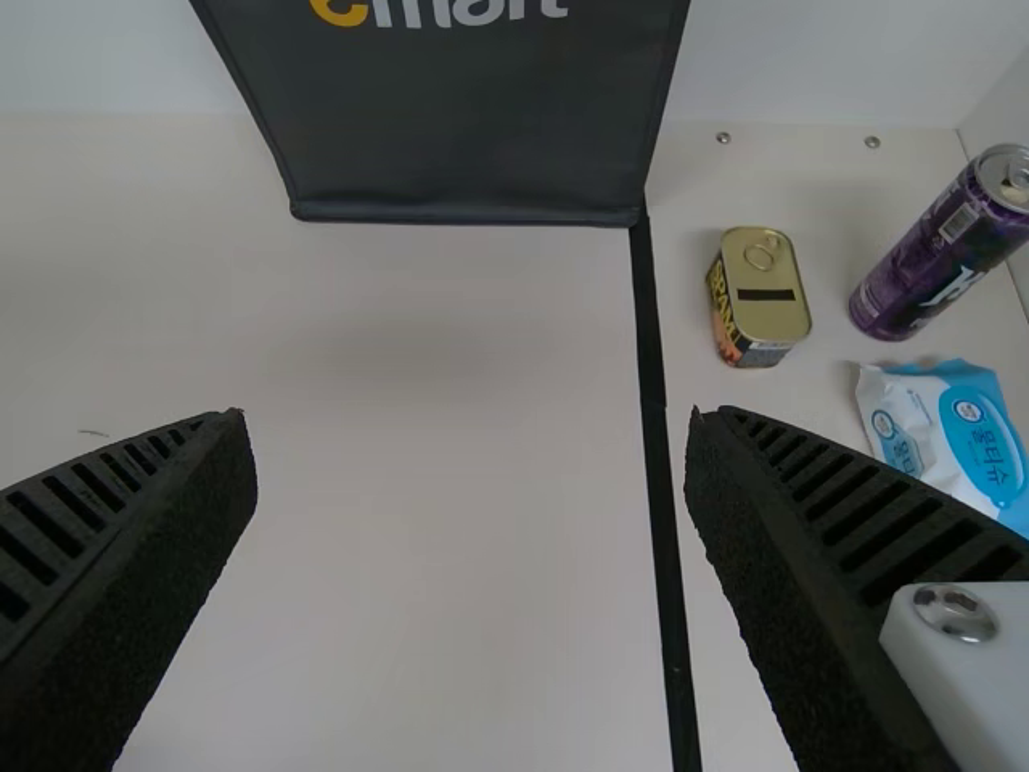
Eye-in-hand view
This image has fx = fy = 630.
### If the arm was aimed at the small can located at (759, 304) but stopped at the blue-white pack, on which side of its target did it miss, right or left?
Right

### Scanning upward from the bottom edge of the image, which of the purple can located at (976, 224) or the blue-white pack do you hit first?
The blue-white pack

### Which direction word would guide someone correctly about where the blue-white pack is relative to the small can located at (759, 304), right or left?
Right

